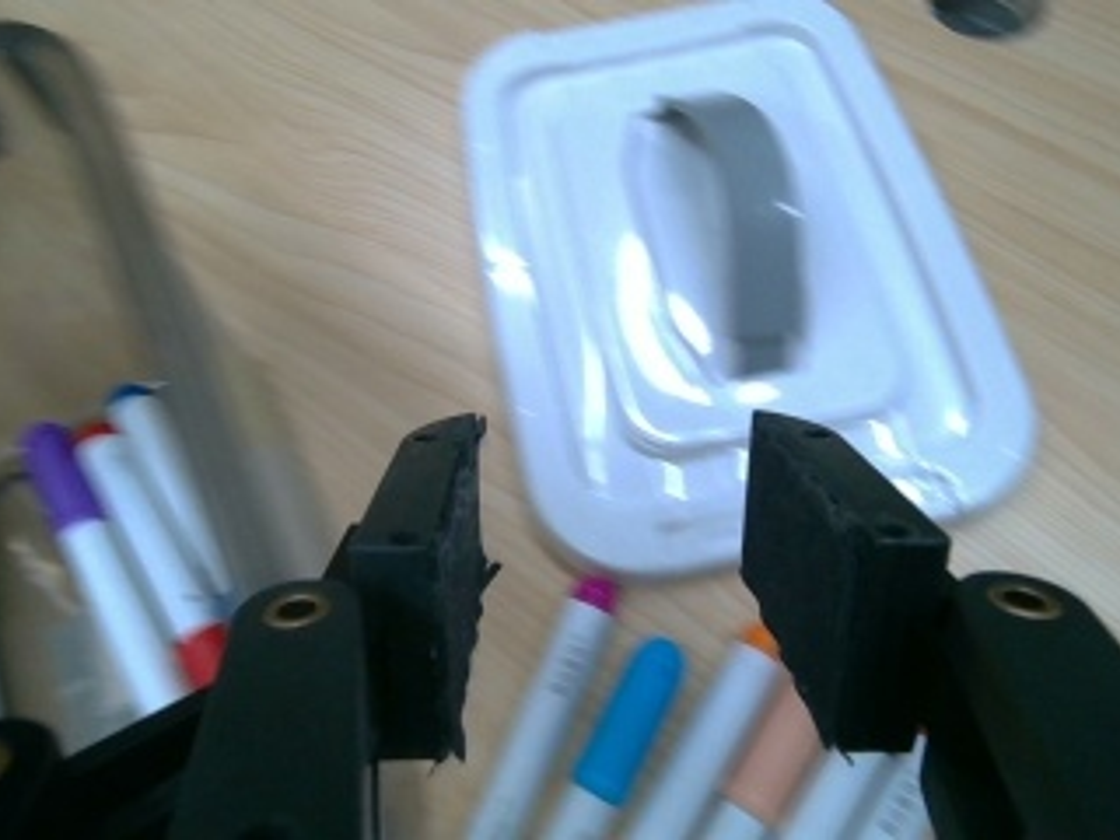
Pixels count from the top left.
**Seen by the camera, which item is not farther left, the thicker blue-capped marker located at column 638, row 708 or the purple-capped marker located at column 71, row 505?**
The thicker blue-capped marker.

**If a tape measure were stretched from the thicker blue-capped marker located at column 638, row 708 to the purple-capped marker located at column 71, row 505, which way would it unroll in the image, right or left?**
Left.

